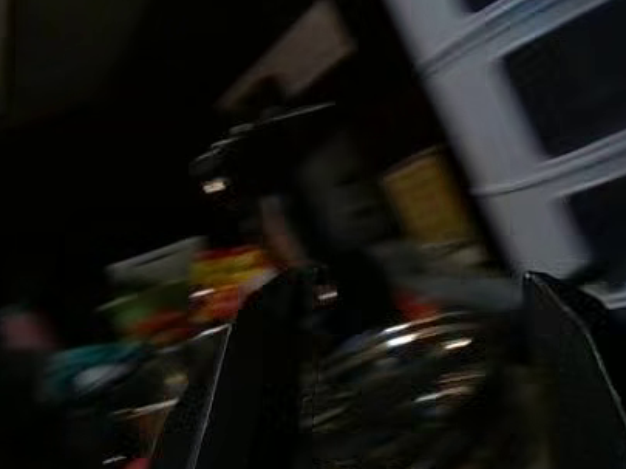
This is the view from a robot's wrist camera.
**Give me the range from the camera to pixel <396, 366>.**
378 mm

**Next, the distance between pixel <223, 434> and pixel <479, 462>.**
239 mm

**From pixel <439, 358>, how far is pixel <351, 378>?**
68 mm

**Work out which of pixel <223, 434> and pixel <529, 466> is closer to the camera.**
pixel <223, 434>

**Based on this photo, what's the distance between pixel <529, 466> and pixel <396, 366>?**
111 mm

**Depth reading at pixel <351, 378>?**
395 mm

